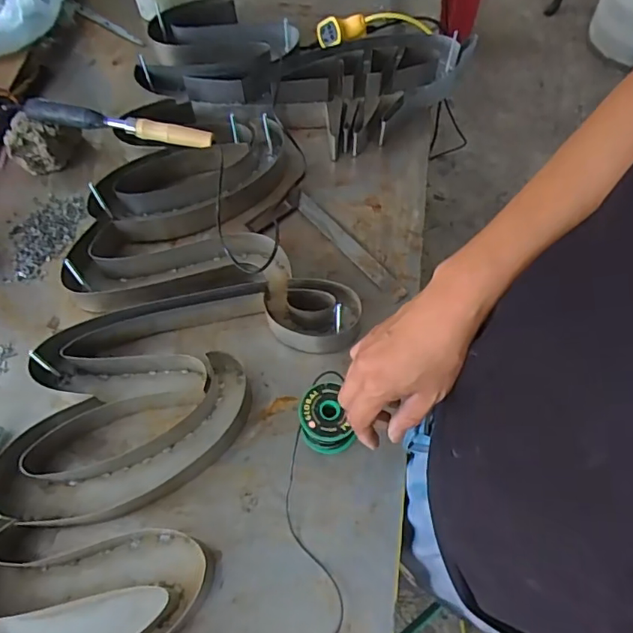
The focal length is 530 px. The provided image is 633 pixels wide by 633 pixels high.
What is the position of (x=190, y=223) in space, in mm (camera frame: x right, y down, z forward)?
(-191, -141, 809)

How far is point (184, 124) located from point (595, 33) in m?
2.036

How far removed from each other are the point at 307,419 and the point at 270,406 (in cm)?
8.9

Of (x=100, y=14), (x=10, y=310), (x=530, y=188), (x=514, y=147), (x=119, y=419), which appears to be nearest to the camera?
(x=530, y=188)

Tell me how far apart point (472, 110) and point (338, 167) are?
136.2 cm

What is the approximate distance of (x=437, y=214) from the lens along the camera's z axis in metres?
1.793

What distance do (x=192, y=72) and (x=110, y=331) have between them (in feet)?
1.578

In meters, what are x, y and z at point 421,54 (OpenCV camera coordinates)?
(0.185, -0.465, 0.943)

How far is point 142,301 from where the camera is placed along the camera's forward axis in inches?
29.40

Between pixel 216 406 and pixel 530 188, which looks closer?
pixel 530 188

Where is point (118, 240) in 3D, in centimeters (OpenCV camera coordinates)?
(-29.4, -11.3, 79.1)

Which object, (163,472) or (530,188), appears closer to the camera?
(530,188)

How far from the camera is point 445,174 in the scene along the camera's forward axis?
187.2 centimetres

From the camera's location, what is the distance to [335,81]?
0.940 metres

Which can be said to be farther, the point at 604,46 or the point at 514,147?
the point at 604,46

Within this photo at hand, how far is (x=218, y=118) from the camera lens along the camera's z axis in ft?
2.946

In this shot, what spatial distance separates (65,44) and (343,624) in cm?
109.4

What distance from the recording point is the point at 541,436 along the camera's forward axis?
31.8 centimetres

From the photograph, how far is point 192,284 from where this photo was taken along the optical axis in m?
0.742

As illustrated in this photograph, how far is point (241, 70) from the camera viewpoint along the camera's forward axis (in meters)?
0.914

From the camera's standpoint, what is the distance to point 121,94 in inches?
37.40

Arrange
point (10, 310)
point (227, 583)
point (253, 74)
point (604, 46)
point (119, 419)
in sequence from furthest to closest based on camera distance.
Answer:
point (604, 46), point (253, 74), point (10, 310), point (119, 419), point (227, 583)

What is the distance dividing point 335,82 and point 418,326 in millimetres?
676
